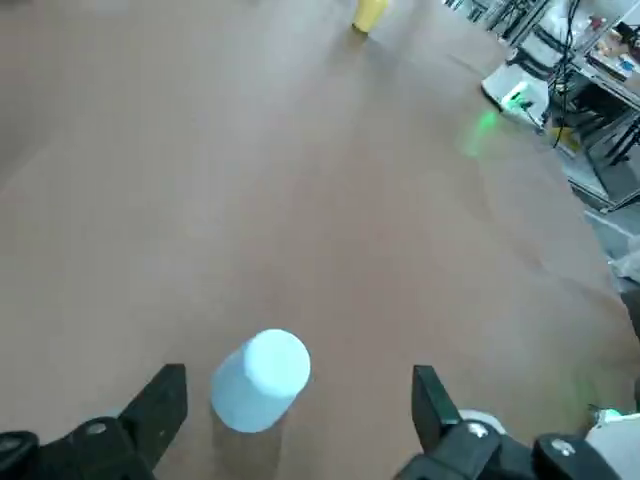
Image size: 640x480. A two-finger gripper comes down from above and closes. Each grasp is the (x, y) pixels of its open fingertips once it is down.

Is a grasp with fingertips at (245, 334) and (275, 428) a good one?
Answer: Yes

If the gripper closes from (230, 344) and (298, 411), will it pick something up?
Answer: Yes

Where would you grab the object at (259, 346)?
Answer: [[227, 345], [298, 413]]

